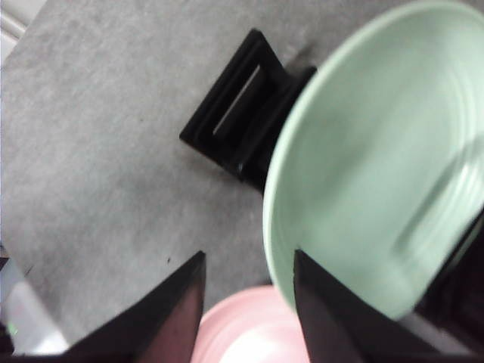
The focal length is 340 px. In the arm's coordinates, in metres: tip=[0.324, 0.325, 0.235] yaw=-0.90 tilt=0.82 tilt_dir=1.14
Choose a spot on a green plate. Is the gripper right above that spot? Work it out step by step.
Green plate: at (378, 167)
Where the gripper would land: (347, 286)
Error right in the picture ~ 0.041 m
Error up in the picture ~ 0.070 m
Picture right, in the arm's axes = (cos(yaw), sin(yaw)) = (cos(-0.90), sin(-0.90)) = (0.622, -0.783)
Picture up, in the arm's axes = (-sin(yaw), cos(yaw)) = (0.783, 0.622)
Move = error right * picture right + error up * picture up = 0.041 * (0.622, -0.783) + 0.070 * (0.783, 0.622) = (0.080, 0.011) m
Goal = tip + move = (0.324, 0.325) + (0.080, 0.011) = (0.404, 0.336) m
Distance to move = sqrt(0.080**2 + 0.011**2) = 0.081 m
Lined up (within 0.02 m)? 0.081 >= 0.02, so no
